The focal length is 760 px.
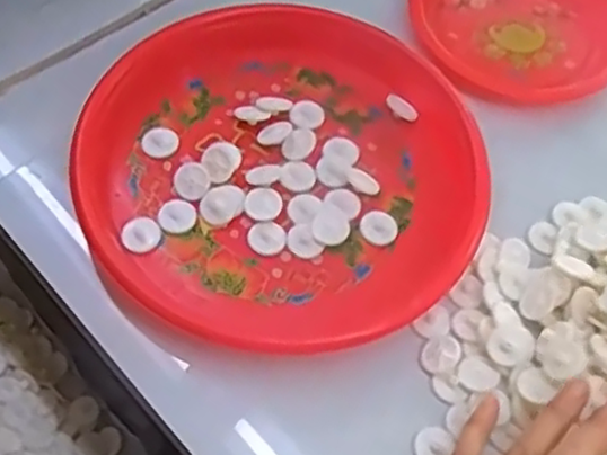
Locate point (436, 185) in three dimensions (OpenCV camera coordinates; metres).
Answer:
(0.080, -0.025, 0.458)

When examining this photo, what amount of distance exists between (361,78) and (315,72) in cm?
3.1

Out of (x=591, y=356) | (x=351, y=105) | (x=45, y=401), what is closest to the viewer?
(x=591, y=356)

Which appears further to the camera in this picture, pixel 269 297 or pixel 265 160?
pixel 265 160

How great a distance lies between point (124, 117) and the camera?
465 millimetres

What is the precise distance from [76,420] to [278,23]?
32.9 centimetres

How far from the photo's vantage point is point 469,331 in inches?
16.69

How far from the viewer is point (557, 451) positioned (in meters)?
0.346

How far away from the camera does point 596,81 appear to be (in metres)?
0.540

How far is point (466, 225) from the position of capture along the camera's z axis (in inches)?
16.96

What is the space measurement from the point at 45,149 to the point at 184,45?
11.1cm

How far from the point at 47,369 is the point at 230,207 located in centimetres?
23.1

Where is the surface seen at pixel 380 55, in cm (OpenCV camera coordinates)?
(5.0, -11.2, 49.8)

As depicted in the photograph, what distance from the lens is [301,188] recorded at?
458 millimetres

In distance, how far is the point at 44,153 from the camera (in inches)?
18.03

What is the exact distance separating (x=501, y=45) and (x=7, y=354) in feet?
1.401

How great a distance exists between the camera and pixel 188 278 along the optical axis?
0.427 metres

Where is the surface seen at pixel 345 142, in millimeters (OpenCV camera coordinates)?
(27, -54, 481)

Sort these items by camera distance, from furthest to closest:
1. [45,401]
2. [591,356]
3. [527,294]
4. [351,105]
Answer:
[45,401] > [351,105] > [527,294] > [591,356]

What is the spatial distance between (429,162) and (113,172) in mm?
192

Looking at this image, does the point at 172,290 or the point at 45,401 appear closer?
the point at 172,290

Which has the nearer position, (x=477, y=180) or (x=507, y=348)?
(x=507, y=348)

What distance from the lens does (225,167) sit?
456 millimetres
